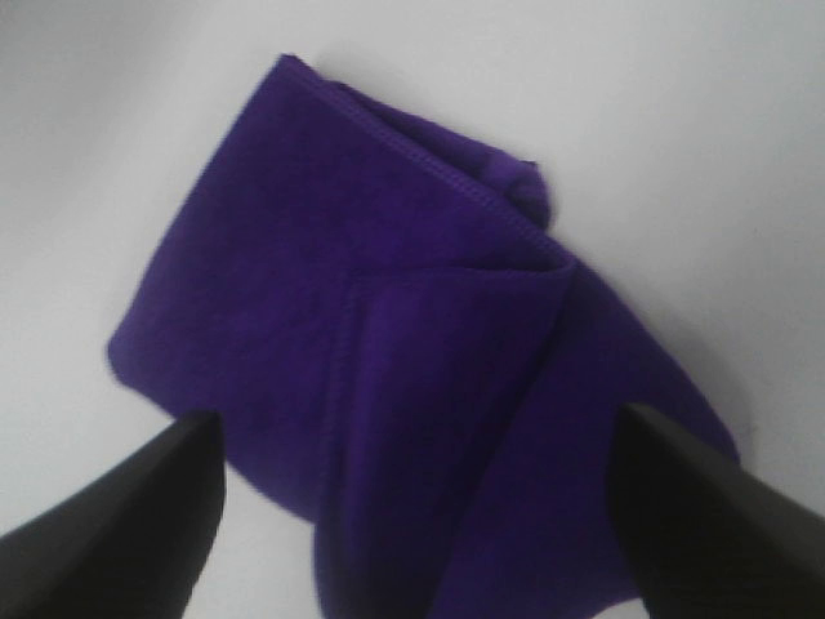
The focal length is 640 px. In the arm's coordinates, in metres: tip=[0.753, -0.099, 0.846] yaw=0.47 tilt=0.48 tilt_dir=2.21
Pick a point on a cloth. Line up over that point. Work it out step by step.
Cloth: pixel (417, 368)
Spot straight below the gripper: (430, 415)
Offset right in the picture ≈ -0.004 m
Offset up in the picture ≈ 0.014 m
Picture right, in the arm's axes = (cos(yaw), sin(yaw)) = (cos(0.47), sin(0.47)) = (0.892, 0.453)
Picture up, in the arm's axes = (-sin(yaw), cos(yaw)) = (-0.453, 0.892)
Move = offset right × picture right + offset up × picture up = -0.004 × (0.892, 0.453) + 0.014 × (-0.453, 0.892) = (-0.010, 0.011) m
Goal = tip + move = (0.753, -0.099) + (-0.010, 0.011) = (0.743, -0.088) m
Length of the move = √((-0.010)² + 0.011²) = 0.015 m
Lined up to begin with (within 0.02 m)? 0.015 < 0.02, so yes
